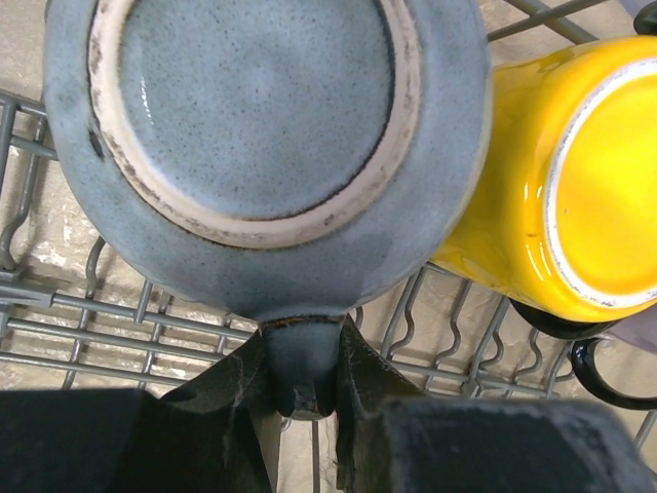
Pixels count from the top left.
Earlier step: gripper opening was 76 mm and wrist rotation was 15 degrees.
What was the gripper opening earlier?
76 mm

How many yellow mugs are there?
There is one yellow mug.

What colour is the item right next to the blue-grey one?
Yellow

Judging from the image, how far is the upturned blue-grey mug at (257,103) from the yellow mug at (575,175)? Answer in cm.
8.3

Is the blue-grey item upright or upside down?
Upside down

